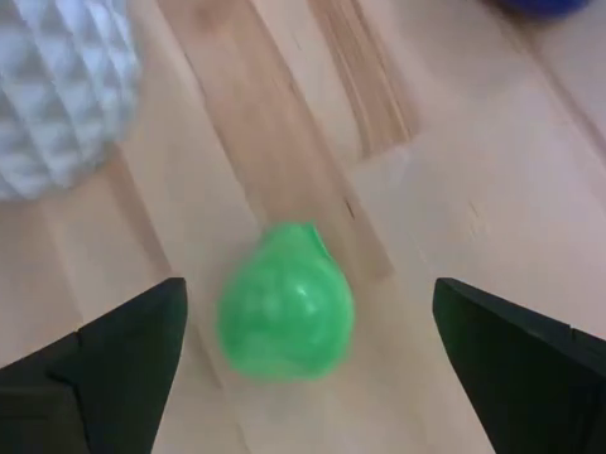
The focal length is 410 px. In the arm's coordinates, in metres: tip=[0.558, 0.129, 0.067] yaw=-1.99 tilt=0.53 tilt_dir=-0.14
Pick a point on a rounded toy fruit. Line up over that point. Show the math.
Rounded toy fruit: pixel (285, 319)
Going straight down, the gripper lands at: (328, 294)
Gap right in the picture ≈ -0.014 m
Gap up in the picture ≈ -0.008 m
Picture right, in the arm's axes = (cos(yaw), sin(yaw)) = (cos(-1.99), sin(-1.99)) = (-0.407, -0.913)
Picture up, in the arm's axes = (-sin(yaw), cos(yaw)) = (0.913, -0.407)
Move = gap right × picture right + gap up × picture up = -0.014 × (-0.407, -0.913) + (-0.008) × (0.913, -0.407) = (-0.002, 0.016) m
Target = tip + move = (0.558, 0.129) + (-0.002, 0.016) = (0.556, 0.145) m
Length of the move = √((-0.002)² + 0.016²) = 0.016 m
Already lined up (within 0.02 m)? 0.016 < 0.02, so yes
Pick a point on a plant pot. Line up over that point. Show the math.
Plant pot: pixel (1, 87)
Going straight down, the gripper lands at: (328, 294)
Gap right in the picture ≈ -0.098 m
Gap up in the picture ≈ 0.063 m
Picture right, in the arm's axes = (cos(yaw), sin(yaw)) = (cos(-1.99), sin(-1.99)) = (-0.407, -0.913)
Picture up, in the arm's axes = (-sin(yaw), cos(yaw)) = (0.913, -0.407)
Move = gap right × picture right + gap up × picture up = -0.098 × (-0.407, -0.913) + 0.063 × (0.913, -0.407) = (0.097, 0.064) m
Target = tip + move = (0.558, 0.129) + (0.097, 0.064) = (0.655, 0.193) m
Length of the move = √(0.097² + 0.064²) = 0.116 m
Already lined up (within 0.02 m)? 0.116 ≥ 0.02, so no
